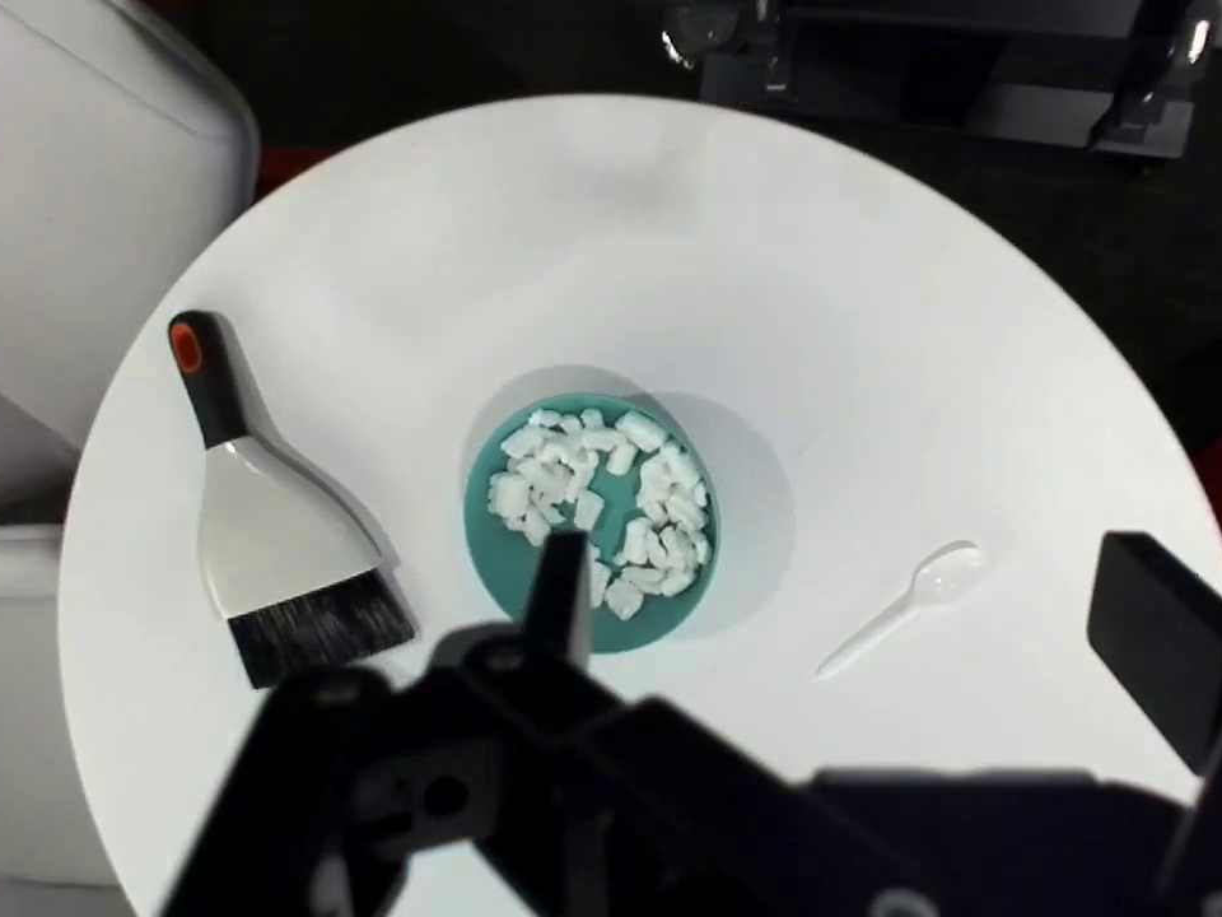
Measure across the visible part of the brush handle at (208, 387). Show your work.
Physical span ≈ 9.7 cm
Edges: (188, 311), (223, 442)
Span in pixels = sqrt((223 - 188)^2 + (442 - 311)^2) = 136 px
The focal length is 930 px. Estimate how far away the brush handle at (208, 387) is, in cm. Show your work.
Depth = focal length * physical span / span in pixels = 930 * 9.7 / 136 = 66.3 cm
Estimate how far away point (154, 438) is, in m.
0.73
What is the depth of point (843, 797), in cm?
9.3
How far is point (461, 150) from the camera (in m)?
0.63
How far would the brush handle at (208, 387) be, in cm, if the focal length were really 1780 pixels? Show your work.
Depth = focal length * physical span / span in pixels = 1780 * 9.7 / 136 = 127.0 cm
